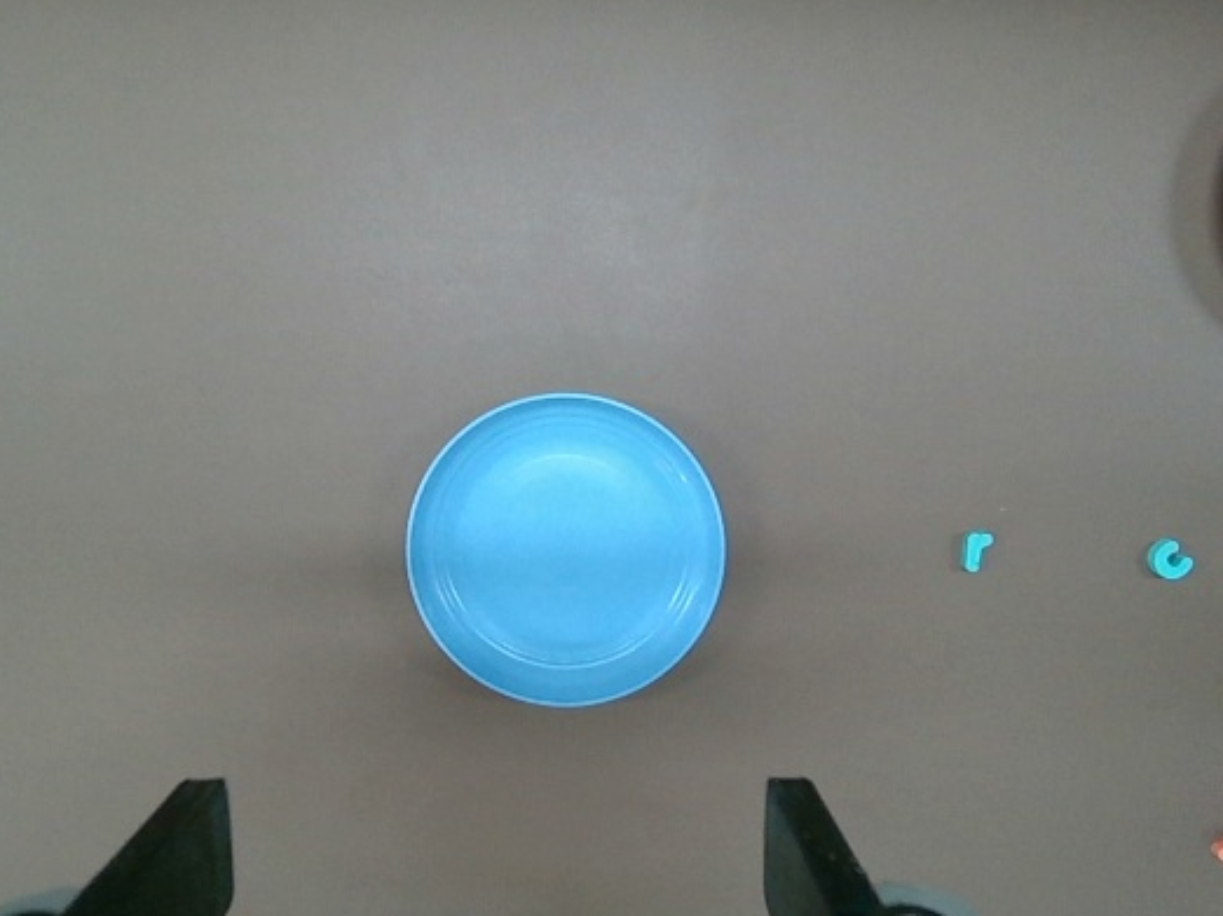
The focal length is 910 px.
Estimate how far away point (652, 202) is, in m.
0.57
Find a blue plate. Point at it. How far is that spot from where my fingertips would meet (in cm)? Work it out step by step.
Where the fingertips would meet: pixel (500, 798), depth ≈ 16.4 cm
Blue plate: pixel (563, 539), depth ≈ 58.0 cm
Ahead = object depth − fingertip depth = 58.0 − 16.4 = 41.6 cm
Right of the fingertips ≈ 1.4 cm
Down from the fingertips ≈ -0.8 cm
Distance = √(ahead² + right² + down²) = √(41.6² + 1.4² + (-0.8)²) = 41.6 cm
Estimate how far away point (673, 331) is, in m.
0.57
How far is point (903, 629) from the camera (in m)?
0.59
